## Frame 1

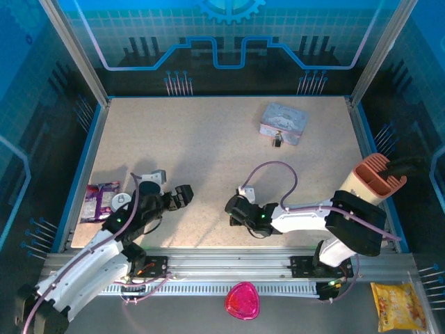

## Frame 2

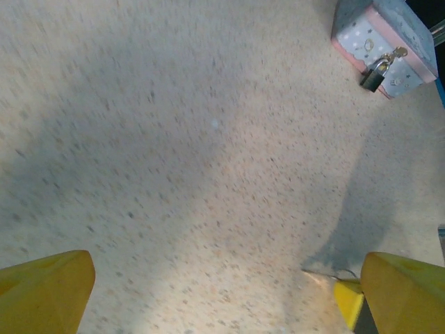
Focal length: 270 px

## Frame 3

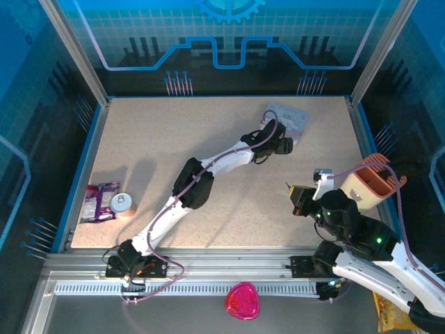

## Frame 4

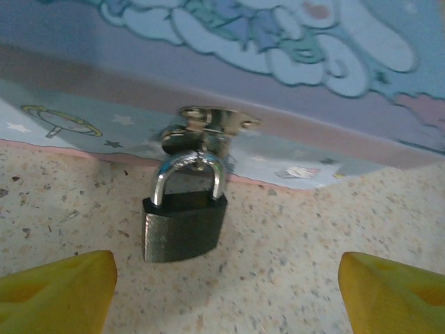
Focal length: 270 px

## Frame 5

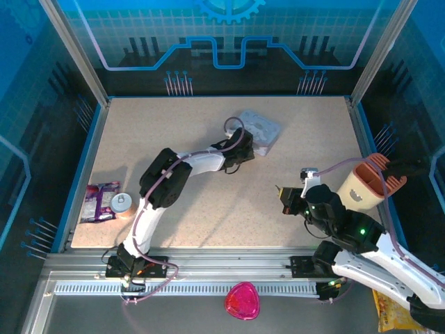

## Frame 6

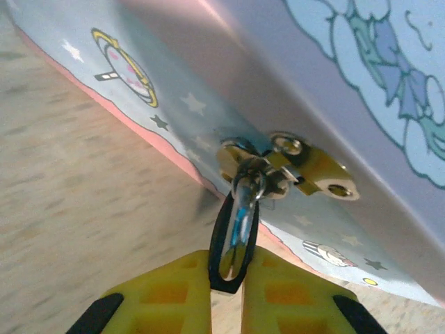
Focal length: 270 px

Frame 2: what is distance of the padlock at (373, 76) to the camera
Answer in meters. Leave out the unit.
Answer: 0.434
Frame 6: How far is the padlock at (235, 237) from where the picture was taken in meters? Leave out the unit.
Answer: 0.071
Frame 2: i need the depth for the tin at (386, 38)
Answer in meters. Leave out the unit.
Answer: 0.404
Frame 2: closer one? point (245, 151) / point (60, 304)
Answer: point (60, 304)
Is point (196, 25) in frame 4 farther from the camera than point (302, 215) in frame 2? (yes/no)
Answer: No
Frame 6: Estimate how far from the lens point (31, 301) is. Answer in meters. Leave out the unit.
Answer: 0.081
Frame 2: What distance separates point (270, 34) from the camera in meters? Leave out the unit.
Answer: 0.355
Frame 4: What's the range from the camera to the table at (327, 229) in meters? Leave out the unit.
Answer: 0.152
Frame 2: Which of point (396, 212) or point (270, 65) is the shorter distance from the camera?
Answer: point (270, 65)
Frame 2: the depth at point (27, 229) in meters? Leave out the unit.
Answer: 0.161
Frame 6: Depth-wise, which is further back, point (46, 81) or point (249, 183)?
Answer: point (46, 81)
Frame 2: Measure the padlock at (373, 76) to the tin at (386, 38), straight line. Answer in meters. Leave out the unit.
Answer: 0.056
